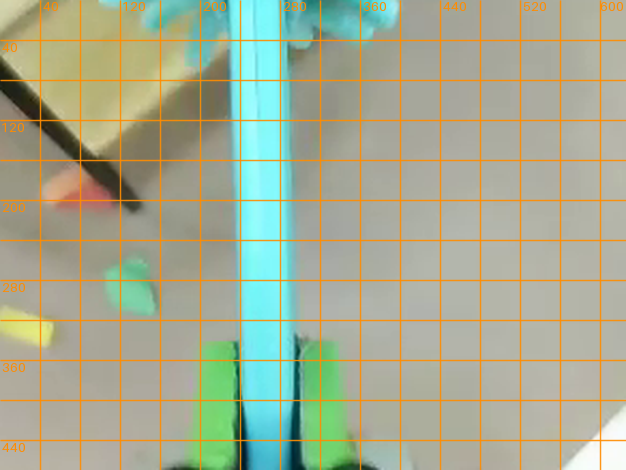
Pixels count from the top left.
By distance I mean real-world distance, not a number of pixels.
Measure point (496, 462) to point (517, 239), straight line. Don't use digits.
Eighteen centimetres.
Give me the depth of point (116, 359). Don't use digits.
Sixty centimetres.
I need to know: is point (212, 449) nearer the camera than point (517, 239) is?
Yes.
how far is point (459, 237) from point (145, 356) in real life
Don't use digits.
Twenty-seven centimetres.
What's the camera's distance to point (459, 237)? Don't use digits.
Sixty-two centimetres.
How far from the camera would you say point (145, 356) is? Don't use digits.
Sixty centimetres.
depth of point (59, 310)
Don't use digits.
Sixty centimetres.
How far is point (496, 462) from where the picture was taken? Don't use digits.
Fifty-nine centimetres.
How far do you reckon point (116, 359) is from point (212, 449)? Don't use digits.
Fifty-one centimetres.
